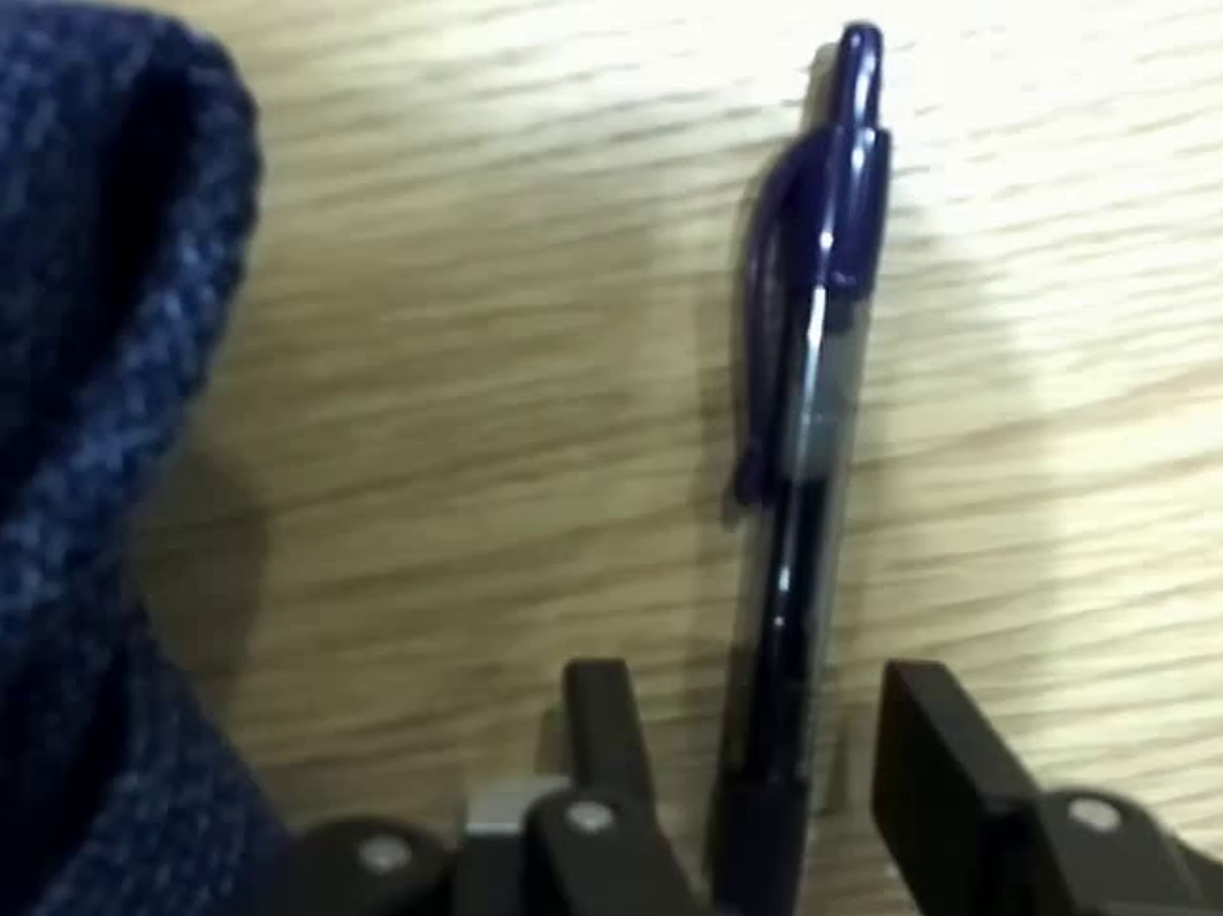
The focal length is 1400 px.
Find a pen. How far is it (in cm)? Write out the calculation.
Position in the image: (804, 258)
Endpoints: (735, 484), (842, 497)
Span in the image = √((842 − 735)² + (497 − 484)²) = 108 px
Physical span ≈ 1.3 cm
Depth = focal length × physical span / span in the image = 1400 × 1.3 / 108 = 16.9 cm
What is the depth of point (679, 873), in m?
0.118
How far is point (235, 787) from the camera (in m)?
0.148
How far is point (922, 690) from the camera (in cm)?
15.6
